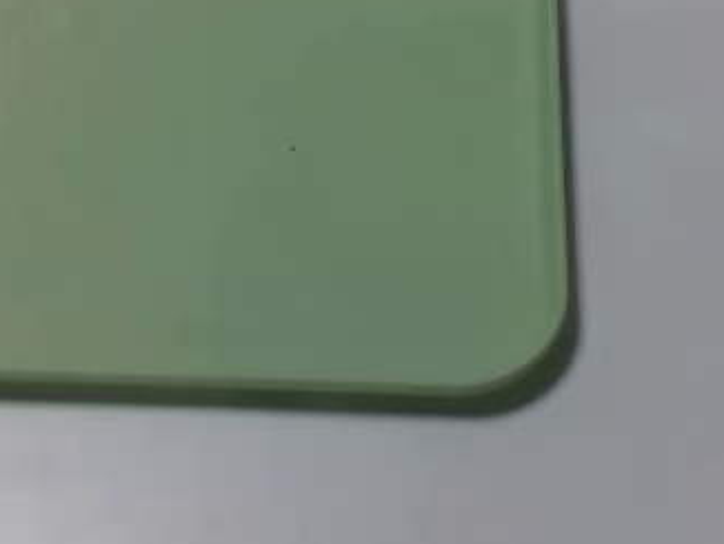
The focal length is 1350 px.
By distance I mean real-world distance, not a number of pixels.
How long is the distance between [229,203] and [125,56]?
71 mm

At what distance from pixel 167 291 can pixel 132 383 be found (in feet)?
0.103

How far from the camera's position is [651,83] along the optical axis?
1.486 feet

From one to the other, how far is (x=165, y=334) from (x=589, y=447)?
12.7 cm

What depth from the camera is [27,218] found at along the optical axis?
1.385 ft

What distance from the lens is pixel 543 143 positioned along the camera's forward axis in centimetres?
43.7

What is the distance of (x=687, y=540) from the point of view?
0.372 m

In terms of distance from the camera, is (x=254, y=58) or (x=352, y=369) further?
(x=254, y=58)

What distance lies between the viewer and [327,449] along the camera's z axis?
0.385 meters

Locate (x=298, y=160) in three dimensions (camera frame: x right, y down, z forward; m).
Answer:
(-0.020, -0.036, 0.434)

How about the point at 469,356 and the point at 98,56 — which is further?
the point at 98,56

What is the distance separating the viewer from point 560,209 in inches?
16.56

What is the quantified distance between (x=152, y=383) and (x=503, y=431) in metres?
0.101

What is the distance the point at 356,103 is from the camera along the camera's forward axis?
0.446m

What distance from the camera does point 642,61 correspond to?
458 mm

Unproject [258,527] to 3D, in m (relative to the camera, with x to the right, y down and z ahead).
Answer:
(-0.028, 0.069, 0.374)

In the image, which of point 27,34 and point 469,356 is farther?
point 27,34

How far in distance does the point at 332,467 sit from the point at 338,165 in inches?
4.01

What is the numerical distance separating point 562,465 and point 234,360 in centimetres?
9.9

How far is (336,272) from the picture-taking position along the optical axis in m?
0.412

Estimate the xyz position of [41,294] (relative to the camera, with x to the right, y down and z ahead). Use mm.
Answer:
(-96, 6, 408)
